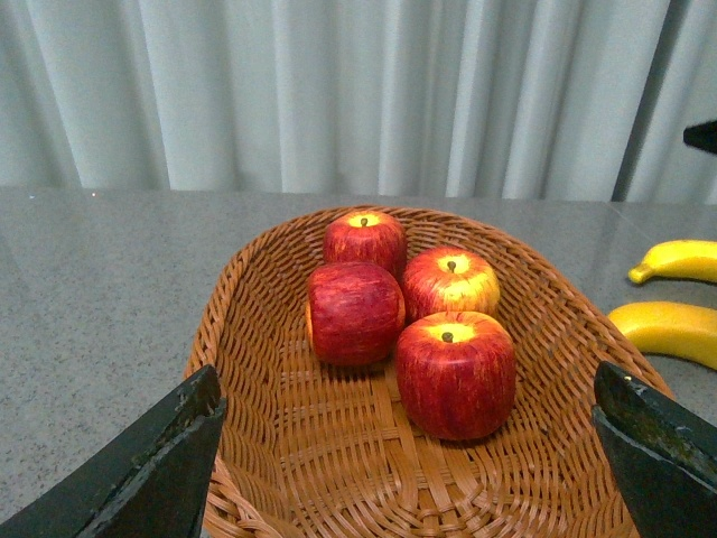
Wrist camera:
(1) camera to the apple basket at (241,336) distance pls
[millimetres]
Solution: It's 281 millimetres away.
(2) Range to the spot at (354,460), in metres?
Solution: It's about 0.245 metres away.
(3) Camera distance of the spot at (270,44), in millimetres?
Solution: Its depth is about 559 millimetres.
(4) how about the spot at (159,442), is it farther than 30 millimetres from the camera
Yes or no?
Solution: yes
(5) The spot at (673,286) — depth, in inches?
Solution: Approximately 17.2 inches.
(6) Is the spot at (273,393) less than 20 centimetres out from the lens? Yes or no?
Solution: no
